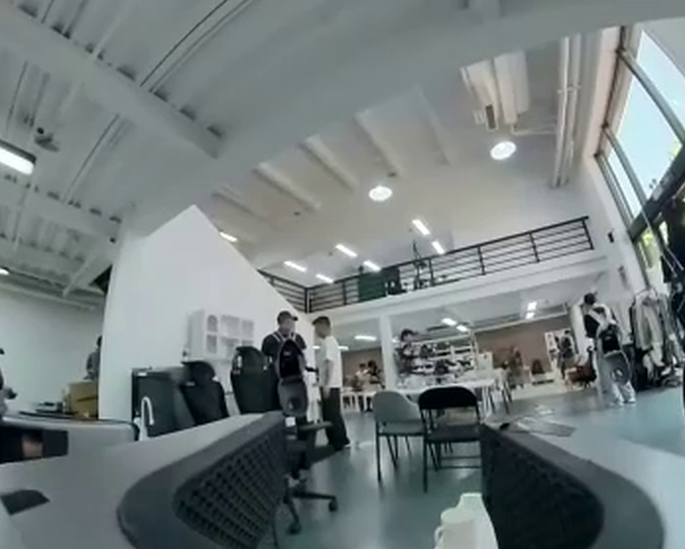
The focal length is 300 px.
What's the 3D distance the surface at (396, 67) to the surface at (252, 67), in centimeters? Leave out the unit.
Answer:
80.8
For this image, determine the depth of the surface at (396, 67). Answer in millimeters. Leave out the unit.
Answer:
1291
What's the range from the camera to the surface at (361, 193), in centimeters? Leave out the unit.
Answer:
776.6
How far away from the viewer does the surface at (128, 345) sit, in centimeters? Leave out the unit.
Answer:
245.5
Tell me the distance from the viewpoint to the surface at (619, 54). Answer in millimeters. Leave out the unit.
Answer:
2420
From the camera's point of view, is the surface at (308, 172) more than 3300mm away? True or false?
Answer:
True
